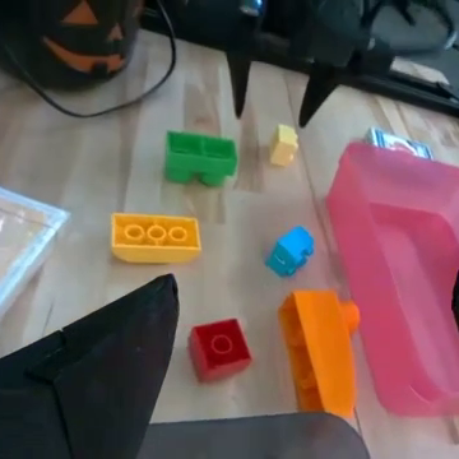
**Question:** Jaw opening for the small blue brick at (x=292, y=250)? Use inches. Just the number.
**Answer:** 1.1

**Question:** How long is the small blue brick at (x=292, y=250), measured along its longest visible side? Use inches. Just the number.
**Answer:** 1.7

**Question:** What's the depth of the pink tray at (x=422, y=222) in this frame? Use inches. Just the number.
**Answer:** 19.0

